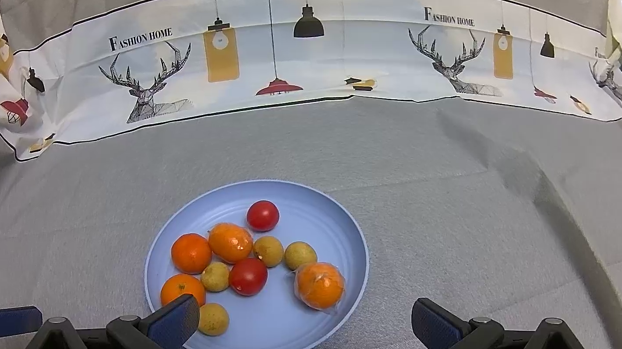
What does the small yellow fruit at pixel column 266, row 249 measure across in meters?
0.029 metres
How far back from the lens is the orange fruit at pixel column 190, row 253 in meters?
0.284 metres
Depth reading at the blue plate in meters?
0.260 metres
